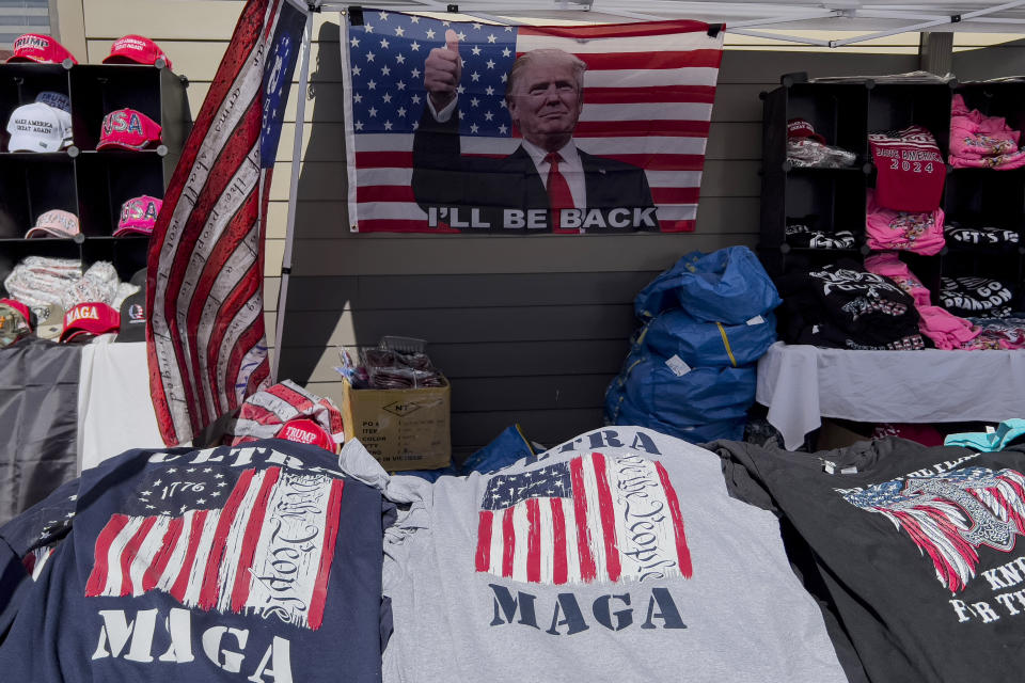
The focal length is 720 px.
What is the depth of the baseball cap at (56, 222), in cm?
327.5
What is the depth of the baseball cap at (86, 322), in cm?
299.2
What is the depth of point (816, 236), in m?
3.72
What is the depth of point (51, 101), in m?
3.27
